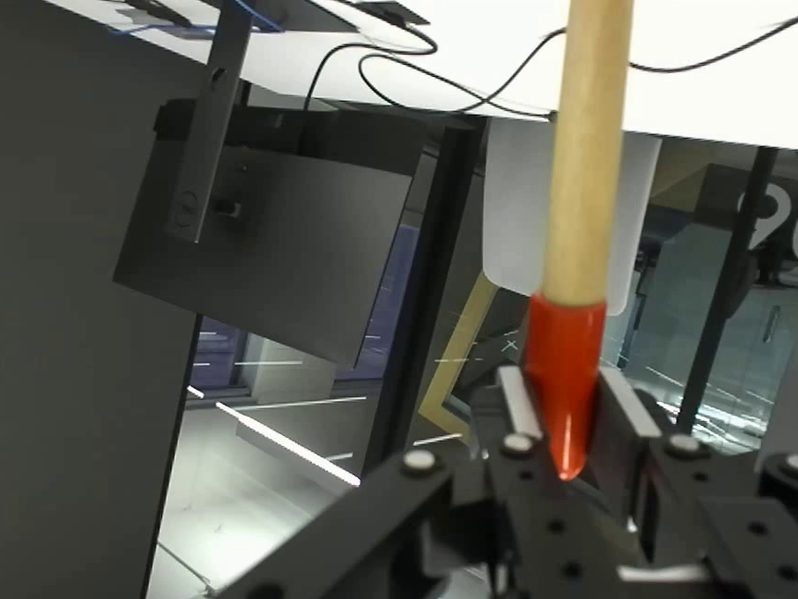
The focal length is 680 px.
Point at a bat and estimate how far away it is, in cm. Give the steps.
Pixel: (588, 177)
Opposite edges: (548, 235), (610, 241)
Size in the image = √((610 − 548)² + (241 − 235)²) = 62 px
Real size ≈ 1.4 cm
Distance = focal length × real size / size in the image = 680 × 1.4 / 62 = 15.4 cm
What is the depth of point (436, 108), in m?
1.556
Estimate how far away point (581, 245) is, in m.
0.152
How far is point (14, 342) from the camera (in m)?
1.704
